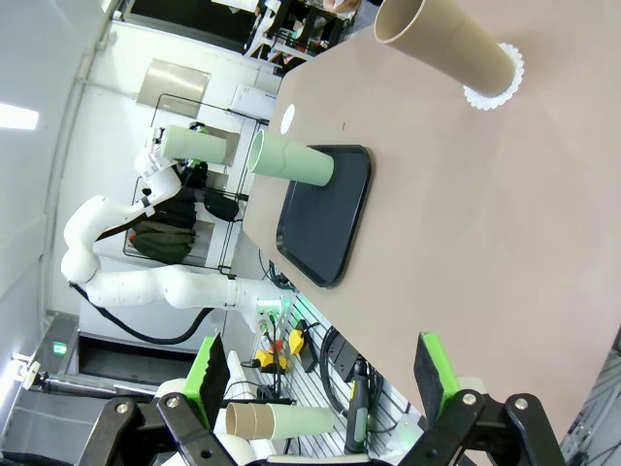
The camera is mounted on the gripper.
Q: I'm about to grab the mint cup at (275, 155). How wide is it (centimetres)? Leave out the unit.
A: 7.1
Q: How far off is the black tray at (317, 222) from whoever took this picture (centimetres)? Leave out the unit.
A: 72.0
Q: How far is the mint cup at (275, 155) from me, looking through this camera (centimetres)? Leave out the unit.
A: 62.8
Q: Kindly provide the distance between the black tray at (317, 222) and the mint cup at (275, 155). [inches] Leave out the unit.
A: 6.6
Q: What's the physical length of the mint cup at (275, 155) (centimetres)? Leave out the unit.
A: 17.1
